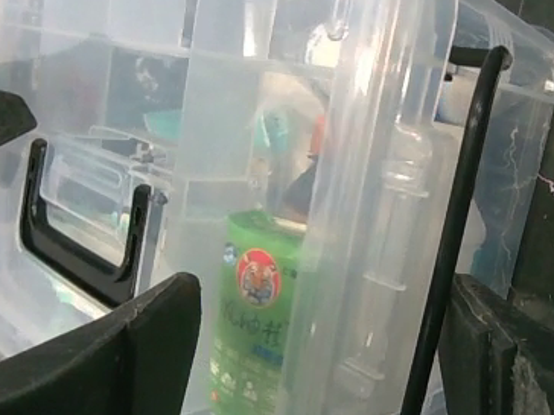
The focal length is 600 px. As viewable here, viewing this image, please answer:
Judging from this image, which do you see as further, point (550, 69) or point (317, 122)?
point (550, 69)

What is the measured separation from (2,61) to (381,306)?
19.1 centimetres

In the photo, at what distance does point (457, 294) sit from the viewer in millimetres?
123

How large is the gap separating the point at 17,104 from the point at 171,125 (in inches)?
3.07

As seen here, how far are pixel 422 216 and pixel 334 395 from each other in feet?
0.152

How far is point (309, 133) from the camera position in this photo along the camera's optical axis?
0.137m

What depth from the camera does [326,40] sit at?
0.131 m

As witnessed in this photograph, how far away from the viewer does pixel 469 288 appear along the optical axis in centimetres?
12.3

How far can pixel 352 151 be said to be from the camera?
0.128 m

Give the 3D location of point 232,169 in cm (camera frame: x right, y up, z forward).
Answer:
(-1.1, 1.0, 15.5)

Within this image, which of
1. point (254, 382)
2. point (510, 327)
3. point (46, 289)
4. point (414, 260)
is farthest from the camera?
point (46, 289)

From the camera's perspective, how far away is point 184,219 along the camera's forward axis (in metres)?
0.169

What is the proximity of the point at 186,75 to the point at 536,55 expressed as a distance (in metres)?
0.112

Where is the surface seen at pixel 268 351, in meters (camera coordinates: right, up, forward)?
(-0.002, -0.036, 0.150)

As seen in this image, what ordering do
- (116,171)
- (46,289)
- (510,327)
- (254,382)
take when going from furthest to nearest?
(46,289) > (116,171) > (254,382) > (510,327)

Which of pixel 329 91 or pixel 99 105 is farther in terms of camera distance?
pixel 99 105

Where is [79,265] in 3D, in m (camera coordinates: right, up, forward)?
(-0.064, -0.019, 0.204)

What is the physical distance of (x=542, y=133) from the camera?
217mm

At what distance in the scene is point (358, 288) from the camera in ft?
0.429

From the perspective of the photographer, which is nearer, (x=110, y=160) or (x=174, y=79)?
(x=174, y=79)

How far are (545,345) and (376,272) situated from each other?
44 mm

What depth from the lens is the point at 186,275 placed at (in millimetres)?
143
